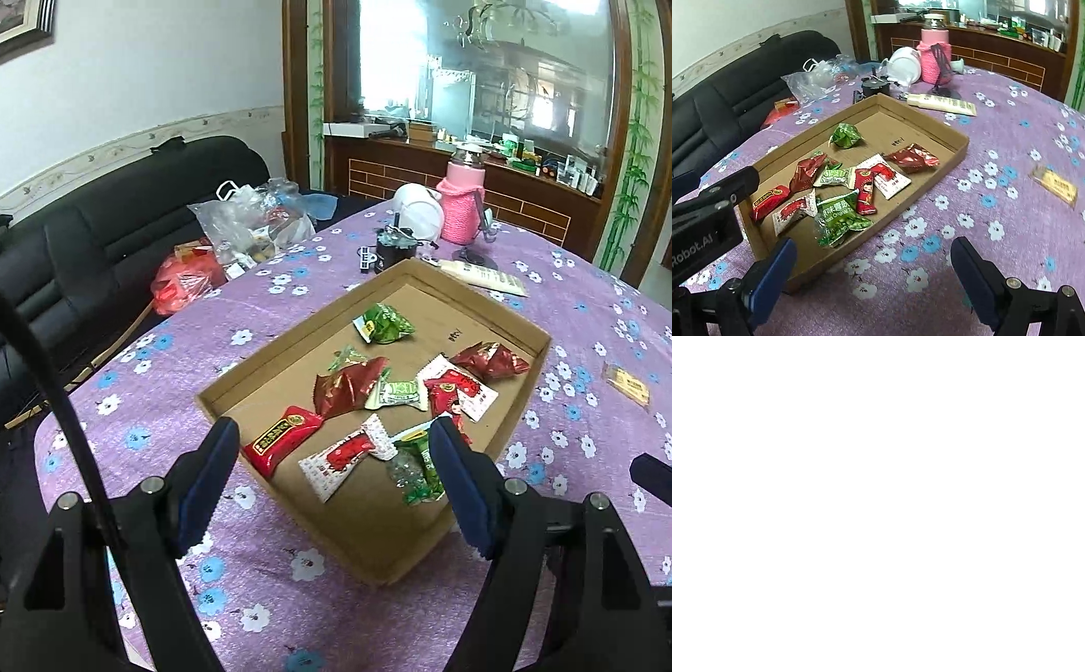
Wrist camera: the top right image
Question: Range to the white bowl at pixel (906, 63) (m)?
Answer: 0.472 m

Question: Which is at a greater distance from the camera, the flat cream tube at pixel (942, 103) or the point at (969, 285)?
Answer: the flat cream tube at pixel (942, 103)

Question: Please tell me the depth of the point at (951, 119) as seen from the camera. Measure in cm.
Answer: 39.0 cm

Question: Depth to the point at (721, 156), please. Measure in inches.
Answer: 35.1 in

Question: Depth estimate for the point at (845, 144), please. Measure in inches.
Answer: 13.2 in

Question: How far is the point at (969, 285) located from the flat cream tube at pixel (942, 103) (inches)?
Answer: 14.8 in

